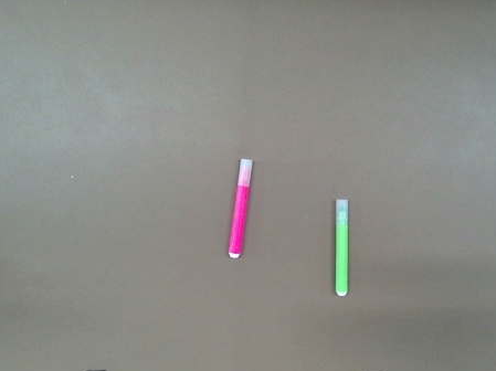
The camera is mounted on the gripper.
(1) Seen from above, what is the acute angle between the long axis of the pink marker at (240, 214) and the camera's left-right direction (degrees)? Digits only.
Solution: 82
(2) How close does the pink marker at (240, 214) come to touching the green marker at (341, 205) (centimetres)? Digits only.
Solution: 12
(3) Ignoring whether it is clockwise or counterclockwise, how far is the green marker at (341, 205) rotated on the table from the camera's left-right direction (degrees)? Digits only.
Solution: 89
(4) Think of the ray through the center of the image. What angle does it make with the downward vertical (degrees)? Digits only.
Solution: 3
